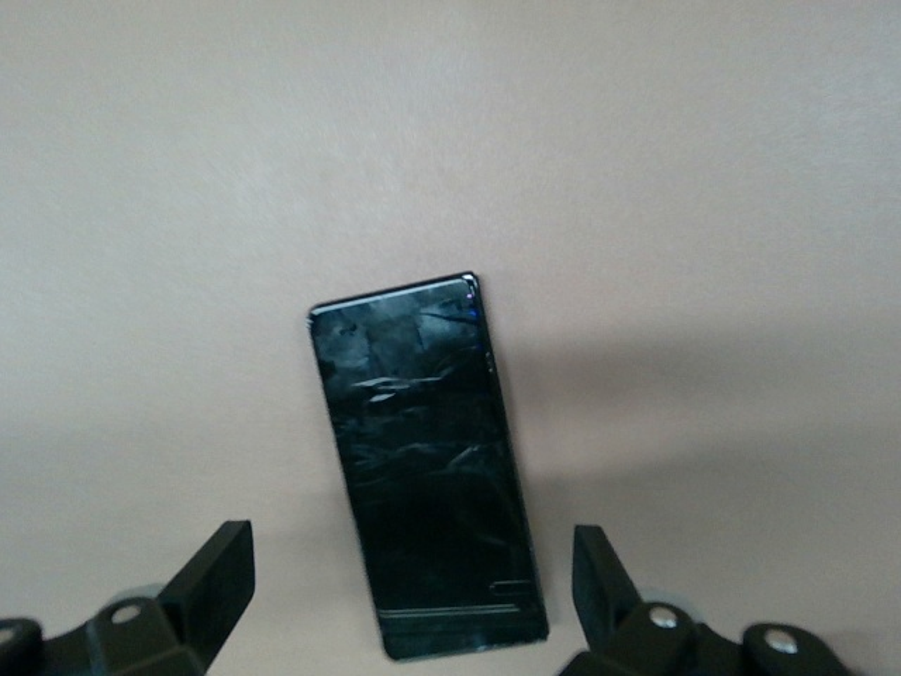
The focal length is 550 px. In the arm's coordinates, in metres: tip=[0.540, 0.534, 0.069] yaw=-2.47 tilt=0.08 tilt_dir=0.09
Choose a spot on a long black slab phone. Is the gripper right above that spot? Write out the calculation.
Long black slab phone: pixel (425, 472)
Where the gripper would land: (437, 472)
Offset right in the picture ≈ -0.004 m
Offset up in the picture ≈ 0.000 m
Picture right, in the arm's axes = (cos(yaw), sin(yaw)) = (cos(-2.47), sin(-2.47)) = (-0.783, -0.622)
Picture up, in the arm's axes = (-sin(yaw), cos(yaw)) = (0.622, -0.783)
Move = offset right × picture right + offset up × picture up = -0.004 × (-0.783, -0.622) + 0.000 × (0.622, -0.783) = (0.003, 0.002) m
Goal = tip + move = (0.540, 0.534) + (0.003, 0.002) = (0.543, 0.536) m
Length of the move = √(0.003² + 0.002²) = 0.004 m
Lined up (within 0.02 m)? 0.004 < 0.02, so yes
